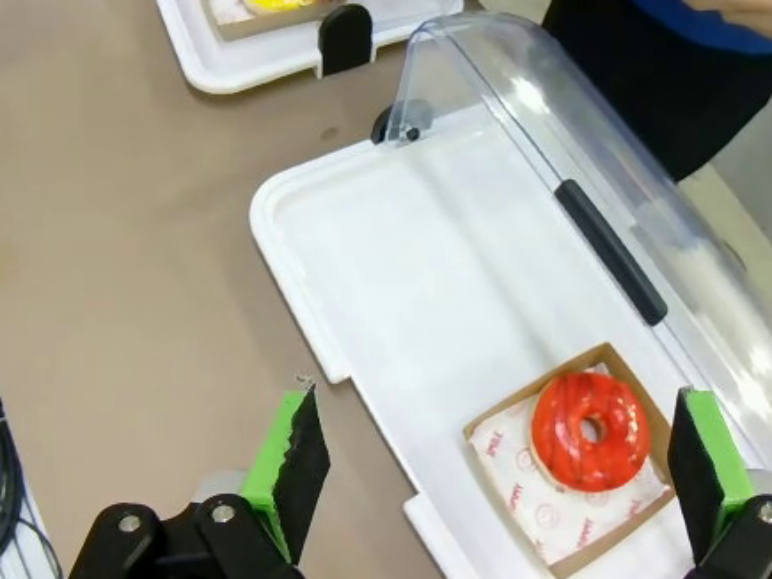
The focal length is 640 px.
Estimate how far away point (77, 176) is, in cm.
49.9
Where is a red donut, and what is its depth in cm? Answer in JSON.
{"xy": [598, 457], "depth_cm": 44.4}
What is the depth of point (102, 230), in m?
0.481
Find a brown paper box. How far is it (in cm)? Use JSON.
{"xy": [602, 354], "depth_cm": 49.3}
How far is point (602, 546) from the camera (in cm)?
42.4
